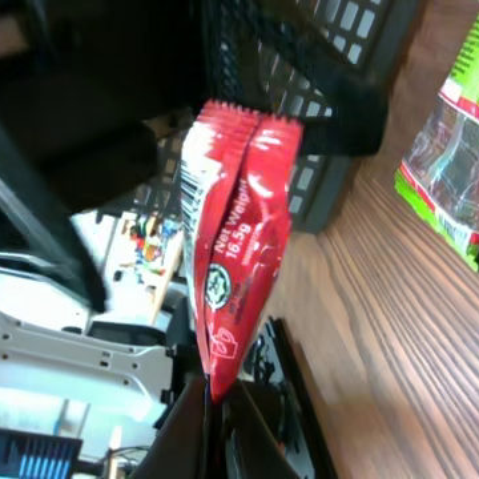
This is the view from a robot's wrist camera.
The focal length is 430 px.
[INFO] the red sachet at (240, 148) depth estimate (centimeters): 7.2
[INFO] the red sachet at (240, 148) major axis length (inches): 2.0
